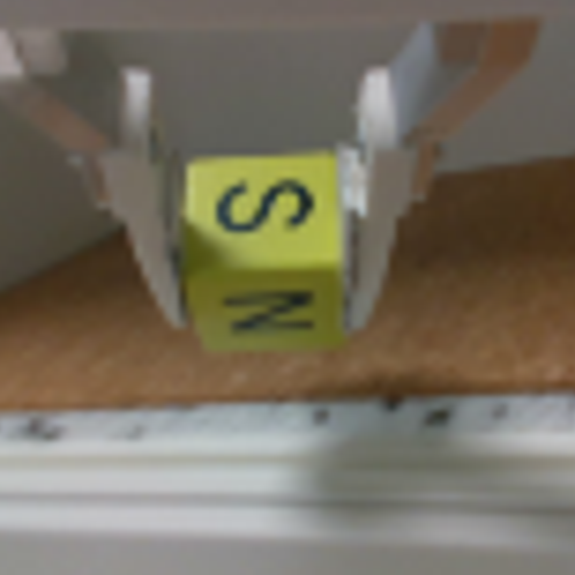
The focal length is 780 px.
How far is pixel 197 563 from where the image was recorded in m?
0.194

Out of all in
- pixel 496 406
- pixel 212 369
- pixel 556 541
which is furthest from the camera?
pixel 212 369

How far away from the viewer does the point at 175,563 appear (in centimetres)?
19.6

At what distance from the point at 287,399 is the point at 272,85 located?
334 mm

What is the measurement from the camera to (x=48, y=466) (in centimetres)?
23.9

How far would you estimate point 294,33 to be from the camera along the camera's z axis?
0.495 meters

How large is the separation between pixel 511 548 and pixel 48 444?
5.84 inches

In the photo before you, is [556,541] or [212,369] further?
[212,369]

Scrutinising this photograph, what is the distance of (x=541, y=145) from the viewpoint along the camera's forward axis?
18.32 inches

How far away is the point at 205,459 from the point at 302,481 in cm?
3.1

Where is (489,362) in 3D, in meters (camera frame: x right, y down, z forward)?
(0.055, 0.021, 0.216)

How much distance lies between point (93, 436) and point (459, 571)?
12.3 cm

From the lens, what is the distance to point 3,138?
427 mm

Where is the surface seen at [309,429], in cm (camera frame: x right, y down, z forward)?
(0.6, 4.1, 22.6)

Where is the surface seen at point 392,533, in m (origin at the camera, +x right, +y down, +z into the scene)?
(0.024, 0.056, 0.180)

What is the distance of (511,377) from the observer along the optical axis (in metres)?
0.206

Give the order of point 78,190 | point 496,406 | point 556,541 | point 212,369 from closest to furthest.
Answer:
1. point 556,541
2. point 496,406
3. point 212,369
4. point 78,190

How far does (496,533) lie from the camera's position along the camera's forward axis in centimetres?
17.3

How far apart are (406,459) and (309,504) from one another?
2.9 centimetres

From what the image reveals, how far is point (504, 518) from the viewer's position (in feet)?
0.580

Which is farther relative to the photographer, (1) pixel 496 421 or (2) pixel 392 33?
(2) pixel 392 33

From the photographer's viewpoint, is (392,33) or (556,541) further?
(392,33)

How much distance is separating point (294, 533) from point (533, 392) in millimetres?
70
